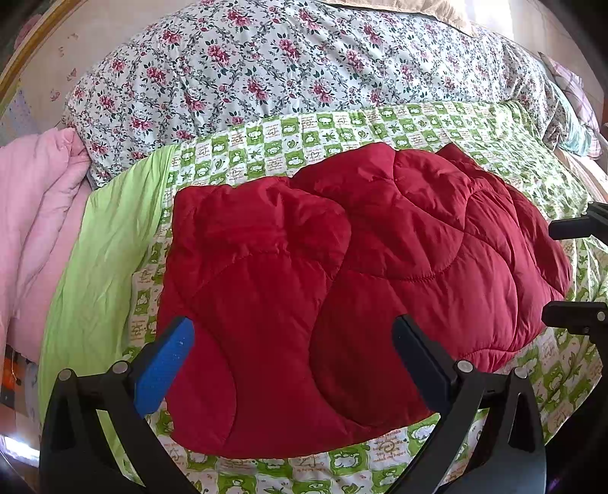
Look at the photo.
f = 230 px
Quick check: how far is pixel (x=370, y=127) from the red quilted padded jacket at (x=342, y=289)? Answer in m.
roughly 0.444 metres

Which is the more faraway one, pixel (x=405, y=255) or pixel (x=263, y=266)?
Probably pixel (x=263, y=266).

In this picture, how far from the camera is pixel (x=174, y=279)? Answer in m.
The depth is 0.218 metres.

